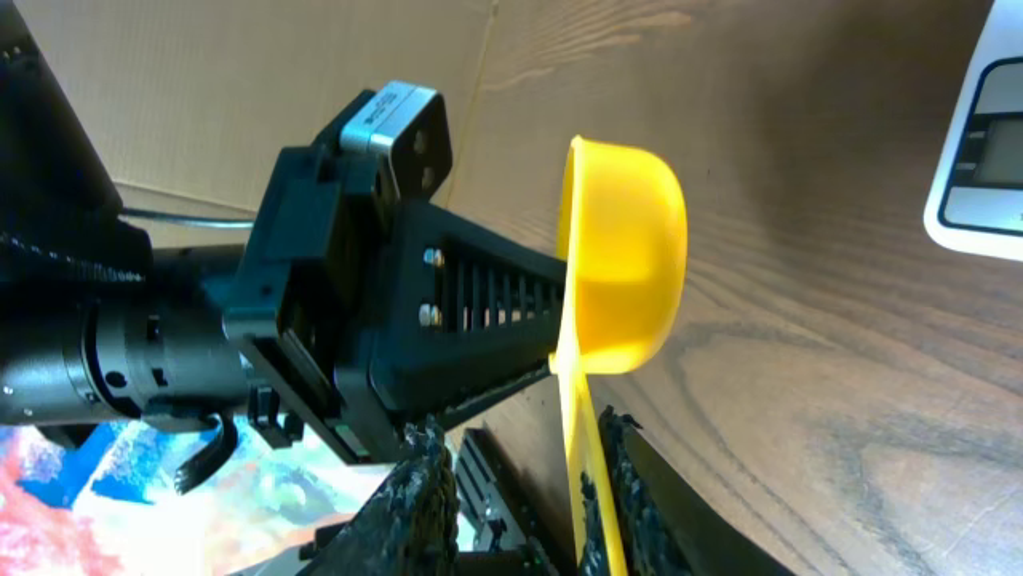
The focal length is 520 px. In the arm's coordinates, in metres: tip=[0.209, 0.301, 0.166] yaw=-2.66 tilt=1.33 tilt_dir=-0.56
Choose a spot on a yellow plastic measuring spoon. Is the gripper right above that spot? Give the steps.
Yellow plastic measuring spoon: pixel (624, 237)
Where the gripper would land: (1021, 536)
Offset right in the picture ≈ 0.010 m, after correcting for the viewing angle (in raw pixels, the point is left of the landing spot)
Offset up in the picture ≈ 0.057 m
Picture right, in the arm's axes = (cos(yaw), sin(yaw)) = (cos(-2.66), sin(-2.66)) = (-0.886, -0.463)
Picture up, in the arm's axes = (-sin(yaw), cos(yaw)) = (0.463, -0.886)
Move = offset right × picture right + offset up × picture up = 0.010 × (-0.886, -0.463) + 0.057 × (0.463, -0.886) = (0.018, -0.055) m
Target = tip + move = (0.209, 0.301) + (0.018, -0.055) = (0.227, 0.246) m
Length of the move = √(0.018² + (-0.055)²) = 0.058 m
Lined up (within 0.02 m)? 0.058 ≥ 0.02, so no
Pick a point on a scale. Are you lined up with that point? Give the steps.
Scale: pixel (975, 200)
Where the gripper would land: (1021, 536)
Offset right in the picture ≈ 0.040 m, after correcting for the viewing angle (in raw pixels, the point is left of the landing spot)
Offset up in the picture ≈ 0.096 m
Picture right, in the arm's axes = (cos(yaw), sin(yaw)) = (cos(-2.66), sin(-2.66)) = (-0.886, -0.463)
Picture up, in the arm's axes = (-sin(yaw), cos(yaw)) = (0.463, -0.886)
Move = offset right × picture right + offset up × picture up = 0.040 × (-0.886, -0.463) + 0.096 × (0.463, -0.886) = (0.009, -0.104) m
Target = tip + move = (0.209, 0.301) + (0.009, -0.104) = (0.218, 0.197) m
Length of the move = √(0.009² + (-0.104)²) = 0.104 m
Lined up (within 0.02 m)? 0.104 ≥ 0.02, so no
